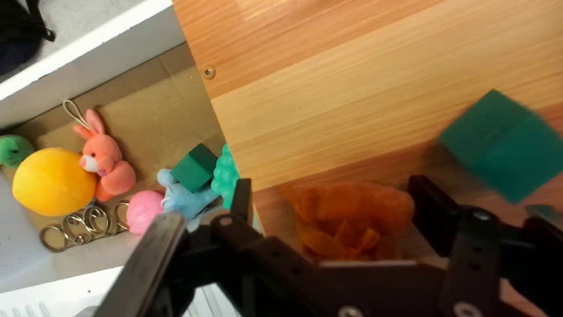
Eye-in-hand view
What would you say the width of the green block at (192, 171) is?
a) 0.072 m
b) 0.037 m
b) 0.037 m
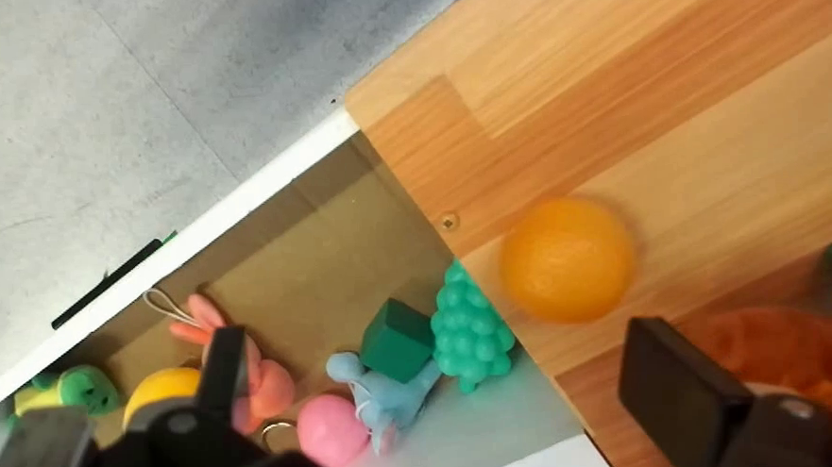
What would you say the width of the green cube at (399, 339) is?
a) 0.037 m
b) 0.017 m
a) 0.037 m
